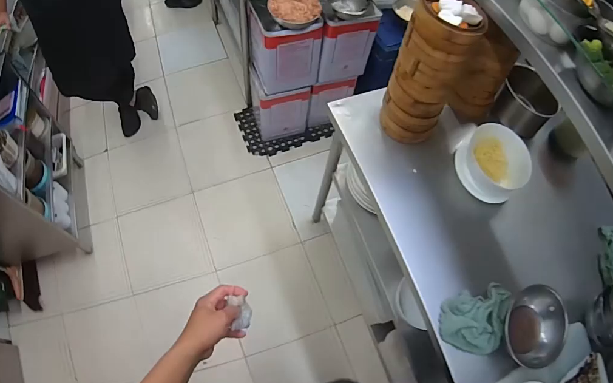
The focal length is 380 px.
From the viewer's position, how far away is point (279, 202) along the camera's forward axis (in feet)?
5.582

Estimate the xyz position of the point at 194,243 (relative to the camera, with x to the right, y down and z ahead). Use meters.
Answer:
(-0.489, 0.235, 1.584)

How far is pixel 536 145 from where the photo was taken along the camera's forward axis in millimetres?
955

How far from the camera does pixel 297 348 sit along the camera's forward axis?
1.417 metres

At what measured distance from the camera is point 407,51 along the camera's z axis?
27.89 inches

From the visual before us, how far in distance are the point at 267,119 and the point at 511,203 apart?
1123 mm

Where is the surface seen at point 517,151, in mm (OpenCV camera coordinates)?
(545, -93, 848)

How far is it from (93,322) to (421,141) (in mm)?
1464

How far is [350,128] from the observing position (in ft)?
3.043

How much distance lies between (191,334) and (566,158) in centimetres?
110.8

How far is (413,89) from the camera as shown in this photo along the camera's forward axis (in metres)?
0.761

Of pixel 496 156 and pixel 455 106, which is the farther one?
pixel 455 106

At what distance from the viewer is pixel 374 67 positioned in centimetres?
157.9

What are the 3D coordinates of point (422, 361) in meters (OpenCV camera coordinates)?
(0.346, 0.496, 0.974)

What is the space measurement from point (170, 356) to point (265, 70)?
4.011ft

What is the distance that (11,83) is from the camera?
100.5 cm

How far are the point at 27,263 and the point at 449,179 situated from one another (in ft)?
5.770

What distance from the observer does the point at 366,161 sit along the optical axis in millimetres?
896

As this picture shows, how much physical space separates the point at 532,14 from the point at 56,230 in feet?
5.734
